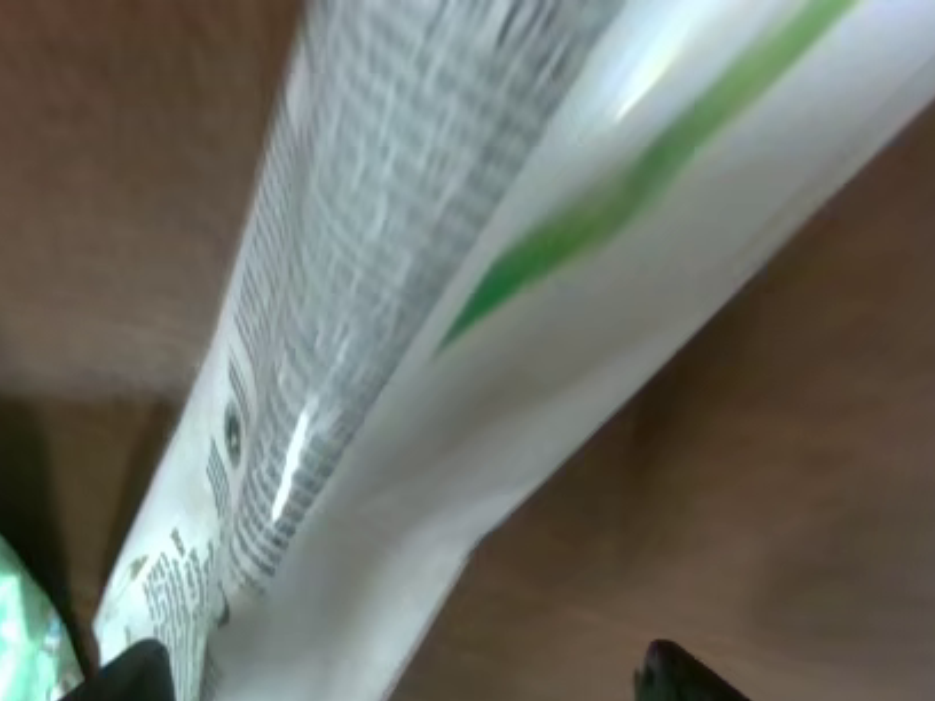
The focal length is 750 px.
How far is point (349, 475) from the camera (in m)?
0.102
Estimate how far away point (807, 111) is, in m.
0.074
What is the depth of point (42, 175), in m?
0.137
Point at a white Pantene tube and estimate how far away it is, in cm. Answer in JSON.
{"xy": [551, 161], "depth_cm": 7.6}
